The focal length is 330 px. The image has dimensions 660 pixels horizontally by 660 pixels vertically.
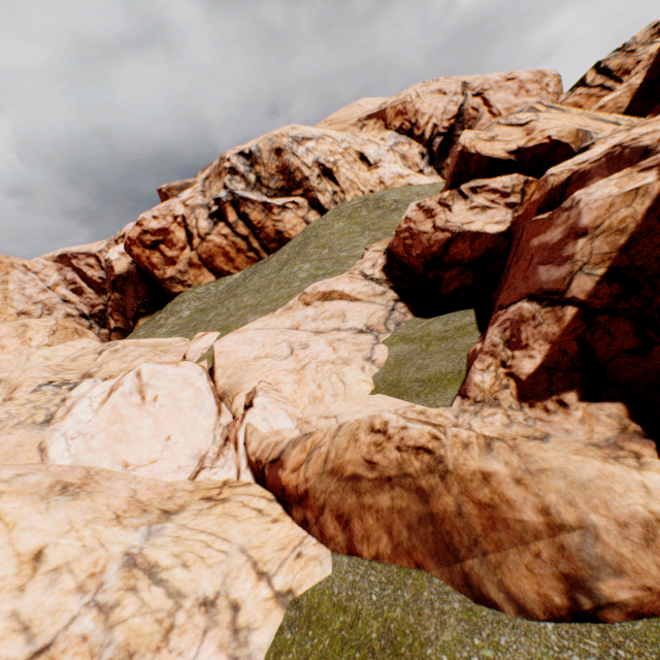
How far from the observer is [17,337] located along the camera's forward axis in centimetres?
3173

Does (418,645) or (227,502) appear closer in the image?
(418,645)

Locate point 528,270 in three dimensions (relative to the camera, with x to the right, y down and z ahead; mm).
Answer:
(5264, -1572, 8750)

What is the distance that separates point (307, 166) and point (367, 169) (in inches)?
489

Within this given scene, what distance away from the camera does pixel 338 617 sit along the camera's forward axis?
15.8ft

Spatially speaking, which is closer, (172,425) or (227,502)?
(227,502)

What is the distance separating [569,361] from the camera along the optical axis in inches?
247

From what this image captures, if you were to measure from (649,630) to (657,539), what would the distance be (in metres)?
0.82

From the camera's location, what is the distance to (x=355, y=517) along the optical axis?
18.7 feet

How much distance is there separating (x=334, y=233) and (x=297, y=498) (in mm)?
27326

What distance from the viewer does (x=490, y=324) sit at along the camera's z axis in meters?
9.14

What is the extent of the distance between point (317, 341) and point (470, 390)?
290 inches

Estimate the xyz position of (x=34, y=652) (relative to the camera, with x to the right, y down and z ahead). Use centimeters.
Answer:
(-375, 409, 419)

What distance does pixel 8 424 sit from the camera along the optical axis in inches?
332

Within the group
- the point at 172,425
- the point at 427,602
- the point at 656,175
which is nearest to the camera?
the point at 427,602

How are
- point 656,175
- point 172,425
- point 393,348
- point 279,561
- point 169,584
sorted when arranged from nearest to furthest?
1. point 169,584
2. point 279,561
3. point 656,175
4. point 172,425
5. point 393,348

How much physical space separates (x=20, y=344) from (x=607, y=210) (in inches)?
1703

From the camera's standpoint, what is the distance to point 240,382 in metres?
11.3

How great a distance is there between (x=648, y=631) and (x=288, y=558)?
4.79 m

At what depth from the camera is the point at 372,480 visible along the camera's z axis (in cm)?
567

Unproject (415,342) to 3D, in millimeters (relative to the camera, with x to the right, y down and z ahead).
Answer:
(3160, 479, 12258)

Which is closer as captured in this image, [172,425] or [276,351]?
[172,425]

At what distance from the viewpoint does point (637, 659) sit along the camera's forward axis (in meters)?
3.04
